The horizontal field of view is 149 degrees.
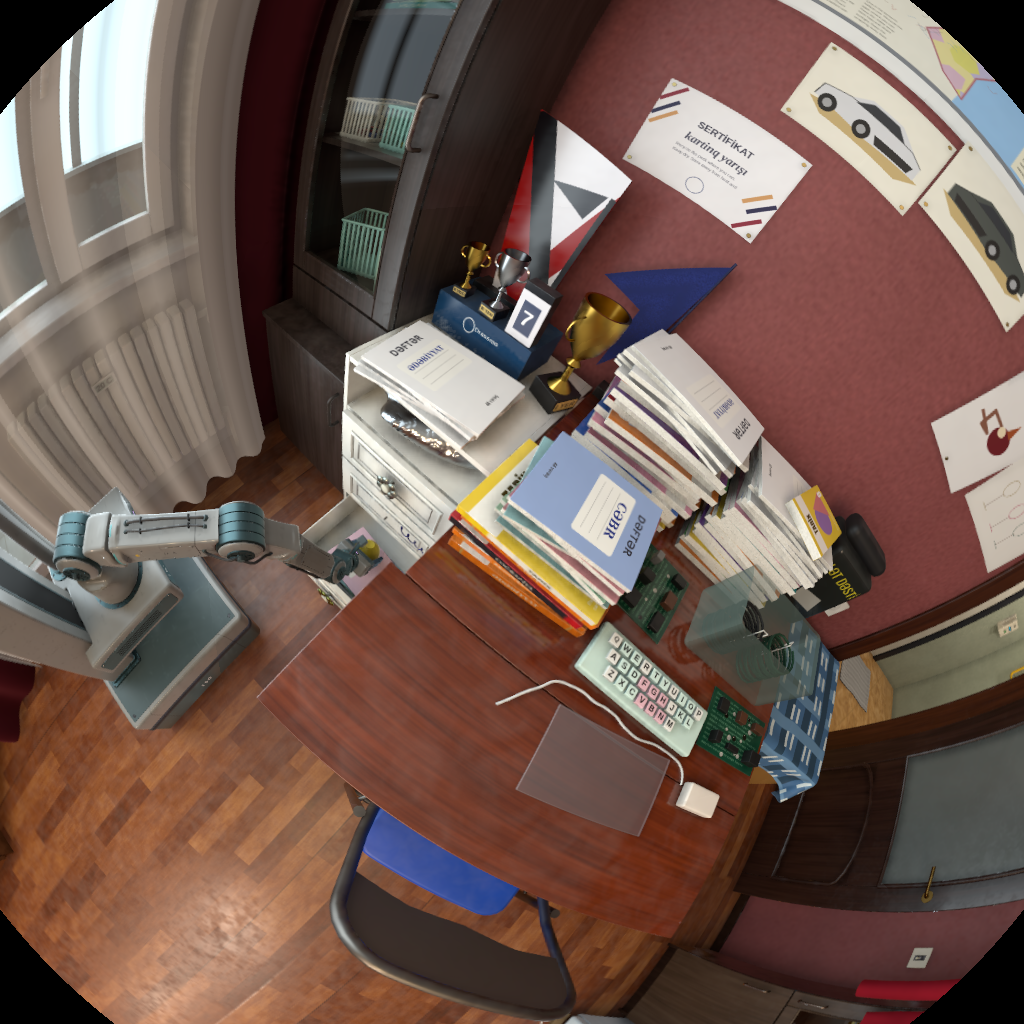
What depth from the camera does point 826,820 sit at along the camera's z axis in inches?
37.45

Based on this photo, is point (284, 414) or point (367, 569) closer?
point (367, 569)

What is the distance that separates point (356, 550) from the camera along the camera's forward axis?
1.004 metres

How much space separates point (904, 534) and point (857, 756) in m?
1.342

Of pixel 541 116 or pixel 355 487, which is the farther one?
pixel 355 487

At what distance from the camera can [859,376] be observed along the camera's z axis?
21.45 inches

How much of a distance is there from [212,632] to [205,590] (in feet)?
0.391

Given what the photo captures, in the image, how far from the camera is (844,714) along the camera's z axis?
1797mm

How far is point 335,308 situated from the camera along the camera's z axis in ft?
2.792

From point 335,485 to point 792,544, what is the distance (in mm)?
1361

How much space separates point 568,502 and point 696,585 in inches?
16.77

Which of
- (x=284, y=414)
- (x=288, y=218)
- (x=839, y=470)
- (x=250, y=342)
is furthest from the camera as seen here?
(x=284, y=414)

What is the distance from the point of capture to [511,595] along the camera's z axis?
60.8 cm

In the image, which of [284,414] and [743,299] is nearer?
[743,299]

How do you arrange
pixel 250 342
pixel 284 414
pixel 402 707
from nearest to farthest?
1. pixel 402 707
2. pixel 250 342
3. pixel 284 414

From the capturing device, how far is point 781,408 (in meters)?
0.707

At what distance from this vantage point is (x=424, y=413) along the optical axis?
713 millimetres

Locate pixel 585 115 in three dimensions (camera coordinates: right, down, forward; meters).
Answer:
(0.154, -0.831, 0.505)

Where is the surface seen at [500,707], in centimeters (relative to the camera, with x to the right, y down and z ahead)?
(-1.7, 28.2, 51.6)

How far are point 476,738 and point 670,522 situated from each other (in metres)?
0.562

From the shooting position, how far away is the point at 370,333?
2.758 feet

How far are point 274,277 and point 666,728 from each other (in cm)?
146.1

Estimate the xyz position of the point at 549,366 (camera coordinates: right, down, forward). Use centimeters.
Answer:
(9.4, -36.6, 93.4)
